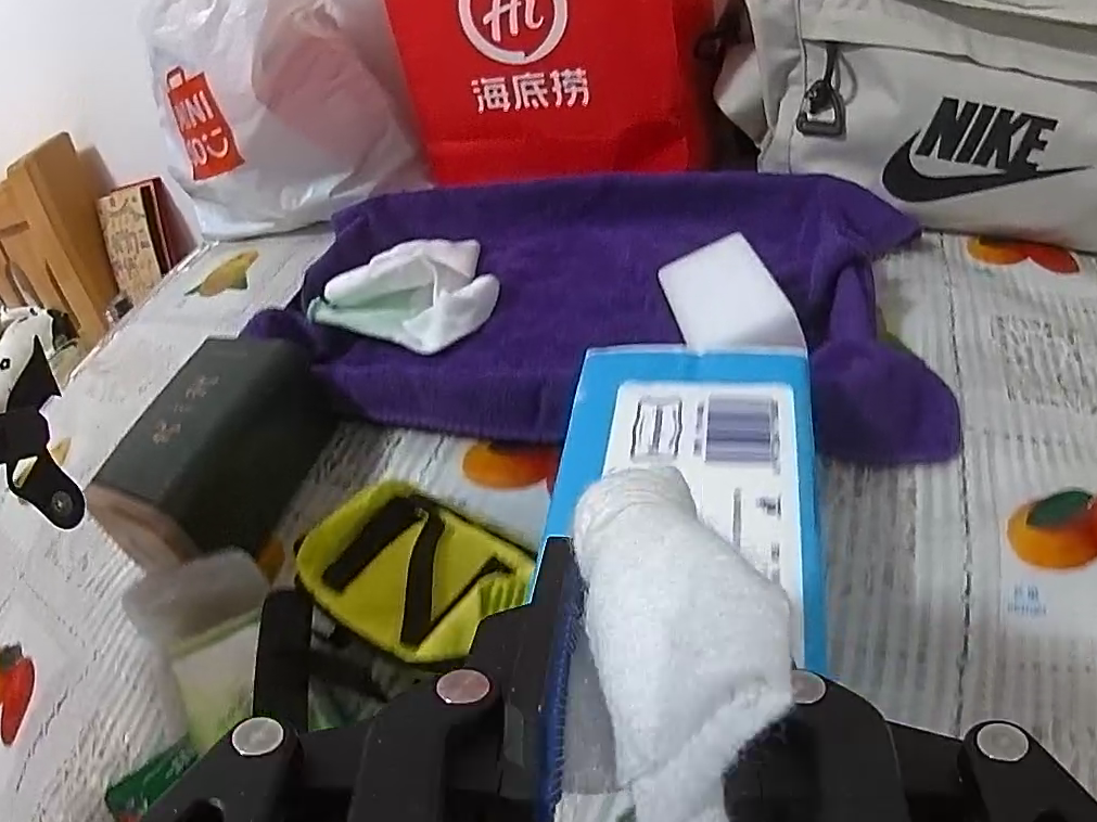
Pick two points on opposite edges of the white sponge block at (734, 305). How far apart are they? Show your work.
Real span ≈ 5.0 cm
Endpoints: (679, 328), (780, 287)
Span in pixels = √((780 − 679)² + (328 − 287)²) = 109 px
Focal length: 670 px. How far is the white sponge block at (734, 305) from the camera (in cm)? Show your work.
Distance from the camera = focal length × real span / span in pixels = 670 × 5.0 / 109 = 30.7 cm
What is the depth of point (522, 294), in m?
0.40
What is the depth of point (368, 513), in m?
0.26
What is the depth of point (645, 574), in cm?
9.8
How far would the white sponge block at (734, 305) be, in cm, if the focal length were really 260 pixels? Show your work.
Distance from the camera = focal length × real span / span in pixels = 260 × 5.0 / 109 = 11.9 cm
